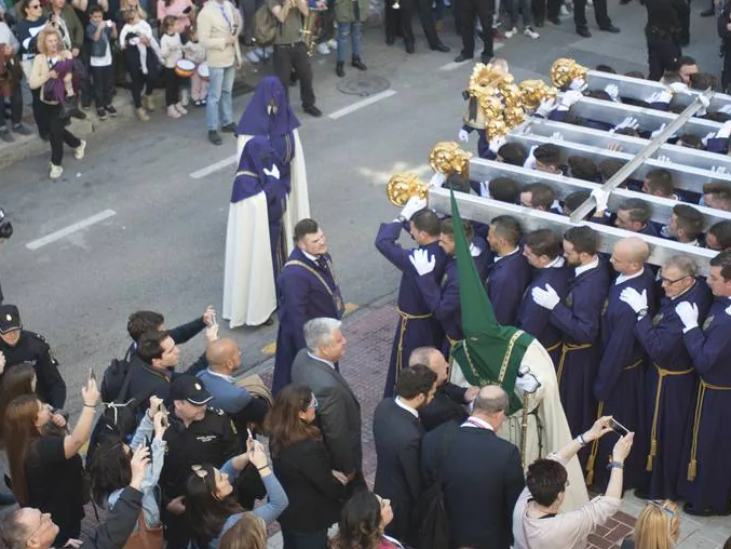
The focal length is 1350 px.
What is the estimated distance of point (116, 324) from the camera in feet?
34.8

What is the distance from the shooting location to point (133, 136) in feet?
45.7

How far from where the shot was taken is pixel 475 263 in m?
8.54

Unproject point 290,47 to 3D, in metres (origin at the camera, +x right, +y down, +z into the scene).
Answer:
(-0.76, -2.33, 13.72)

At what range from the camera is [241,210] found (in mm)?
10018

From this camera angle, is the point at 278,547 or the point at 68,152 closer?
the point at 278,547

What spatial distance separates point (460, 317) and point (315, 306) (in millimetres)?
1003

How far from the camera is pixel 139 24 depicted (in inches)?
529

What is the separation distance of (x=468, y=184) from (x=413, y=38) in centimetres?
747

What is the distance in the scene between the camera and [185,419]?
6829mm

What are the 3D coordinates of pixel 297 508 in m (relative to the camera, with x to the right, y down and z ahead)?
(-0.35, 1.20, 6.99)

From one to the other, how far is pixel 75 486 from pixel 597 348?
315 centimetres

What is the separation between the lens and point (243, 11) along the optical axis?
15163 millimetres

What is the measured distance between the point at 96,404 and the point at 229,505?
951 mm

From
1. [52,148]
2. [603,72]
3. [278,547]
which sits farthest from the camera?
[52,148]

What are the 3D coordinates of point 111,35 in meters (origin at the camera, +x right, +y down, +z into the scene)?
(-2.54, -2.40, 13.44)

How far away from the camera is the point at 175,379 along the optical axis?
280 inches

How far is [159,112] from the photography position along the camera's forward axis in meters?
14.5

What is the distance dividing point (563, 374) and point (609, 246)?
84 cm

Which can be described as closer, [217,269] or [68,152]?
[217,269]

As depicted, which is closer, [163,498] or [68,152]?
[163,498]

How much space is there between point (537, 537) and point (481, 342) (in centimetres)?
157

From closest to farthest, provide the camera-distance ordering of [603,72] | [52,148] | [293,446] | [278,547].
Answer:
[293,446] < [278,547] < [603,72] < [52,148]
